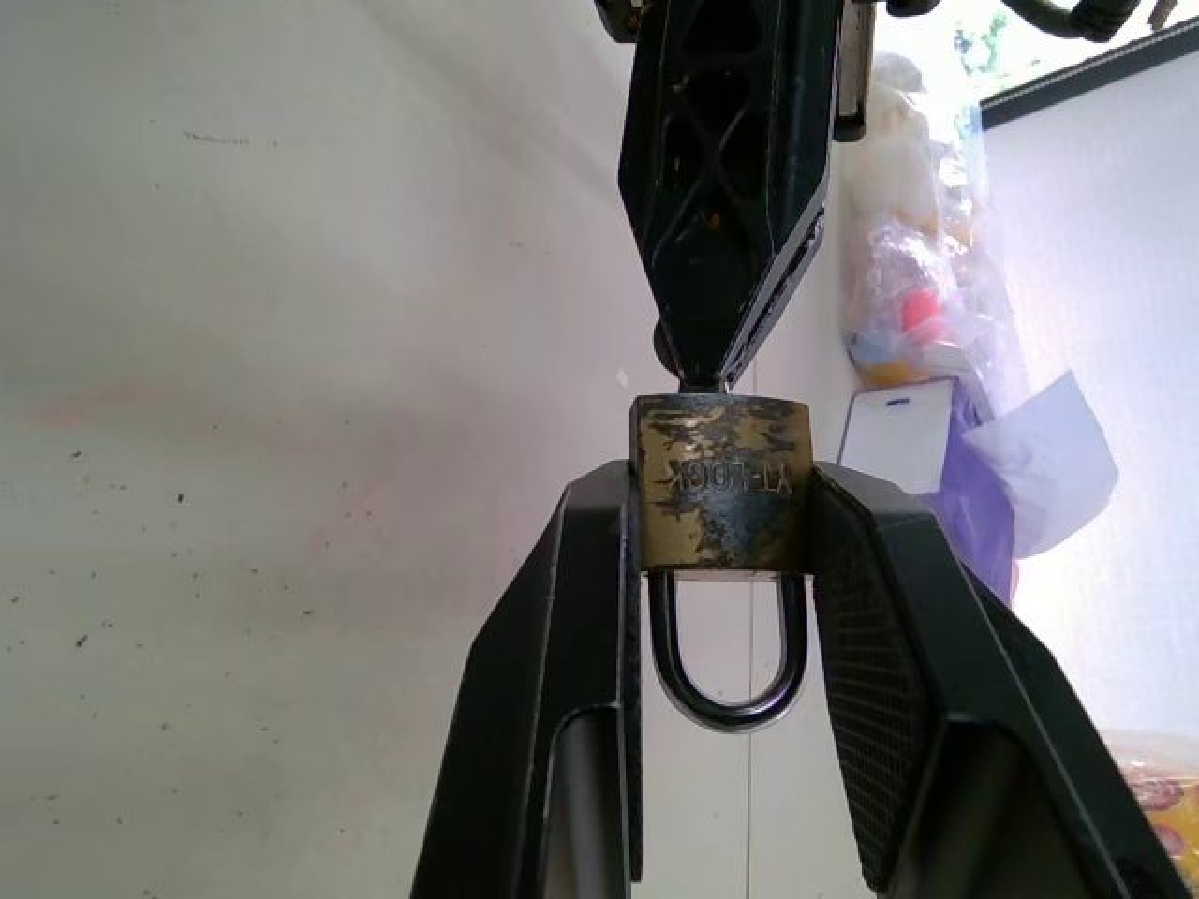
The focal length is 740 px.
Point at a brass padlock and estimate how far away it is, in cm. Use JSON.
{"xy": [725, 484], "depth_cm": 9.6}
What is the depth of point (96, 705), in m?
0.121
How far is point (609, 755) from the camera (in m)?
0.062
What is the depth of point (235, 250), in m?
0.157
